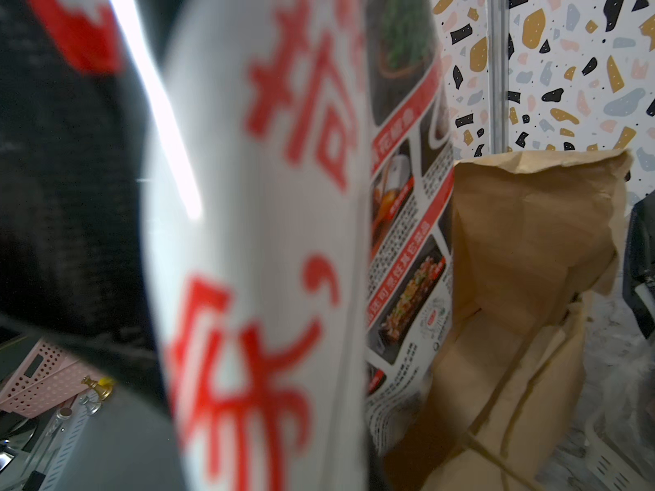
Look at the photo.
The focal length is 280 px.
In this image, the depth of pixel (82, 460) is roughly 0.555 metres.
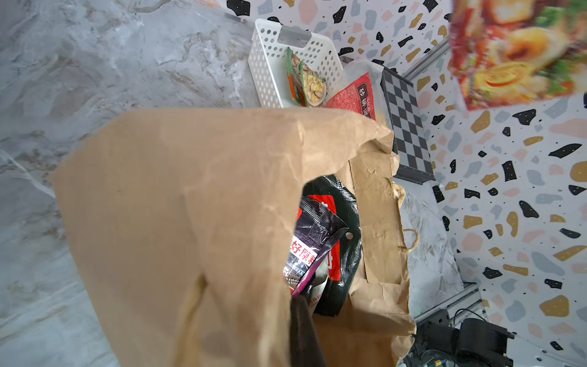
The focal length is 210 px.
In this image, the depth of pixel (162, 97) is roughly 0.353 metres.
